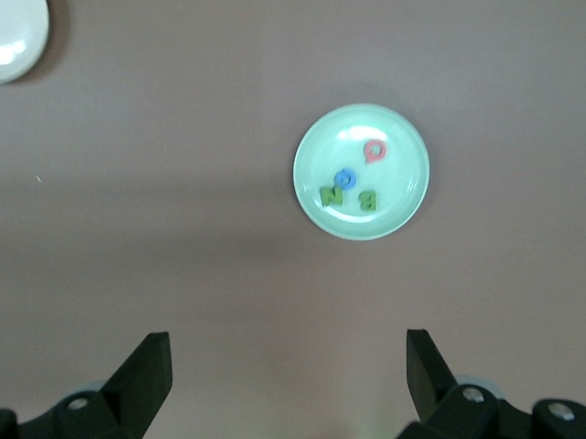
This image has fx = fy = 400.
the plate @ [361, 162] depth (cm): 60
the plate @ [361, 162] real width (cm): 20
